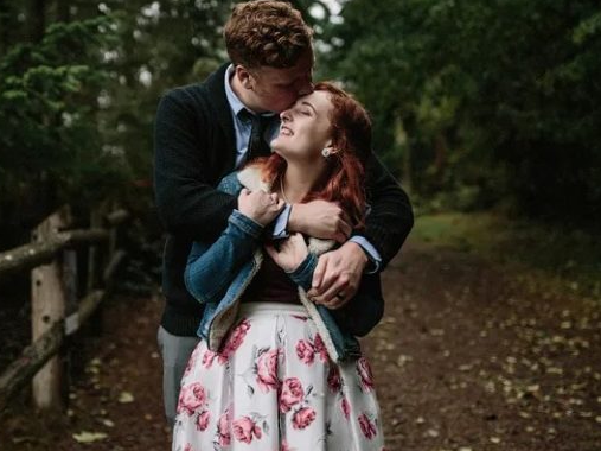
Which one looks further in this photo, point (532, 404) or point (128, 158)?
point (128, 158)

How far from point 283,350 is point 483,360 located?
5.32 meters

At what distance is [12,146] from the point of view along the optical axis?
542 cm

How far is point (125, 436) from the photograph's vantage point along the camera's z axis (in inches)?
206

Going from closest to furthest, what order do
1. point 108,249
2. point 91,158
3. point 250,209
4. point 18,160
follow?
point 250,209
point 18,160
point 91,158
point 108,249

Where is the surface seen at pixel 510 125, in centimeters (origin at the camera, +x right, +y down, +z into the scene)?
(356, -170, 1377)

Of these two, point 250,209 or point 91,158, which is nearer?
point 250,209

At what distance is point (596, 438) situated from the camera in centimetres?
515

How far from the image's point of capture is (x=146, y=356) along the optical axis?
709 centimetres

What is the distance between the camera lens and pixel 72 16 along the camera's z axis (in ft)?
28.6

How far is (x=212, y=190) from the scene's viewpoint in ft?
7.63

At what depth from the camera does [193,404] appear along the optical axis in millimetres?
2353

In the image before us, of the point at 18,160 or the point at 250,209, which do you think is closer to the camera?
the point at 250,209

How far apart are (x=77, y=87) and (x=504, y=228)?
12840mm

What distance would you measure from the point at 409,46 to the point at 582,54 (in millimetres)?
2731

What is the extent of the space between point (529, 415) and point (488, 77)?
20.5ft

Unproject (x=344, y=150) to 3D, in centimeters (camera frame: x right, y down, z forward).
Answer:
(13, -22, 232)

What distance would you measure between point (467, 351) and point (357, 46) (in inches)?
180

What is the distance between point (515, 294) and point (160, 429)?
20.2ft

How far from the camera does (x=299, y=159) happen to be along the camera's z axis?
7.59 feet

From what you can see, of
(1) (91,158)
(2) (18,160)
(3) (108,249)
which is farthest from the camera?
(3) (108,249)

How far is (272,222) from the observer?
228 cm

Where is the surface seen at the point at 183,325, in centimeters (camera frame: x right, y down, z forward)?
(-39, 34, 264)
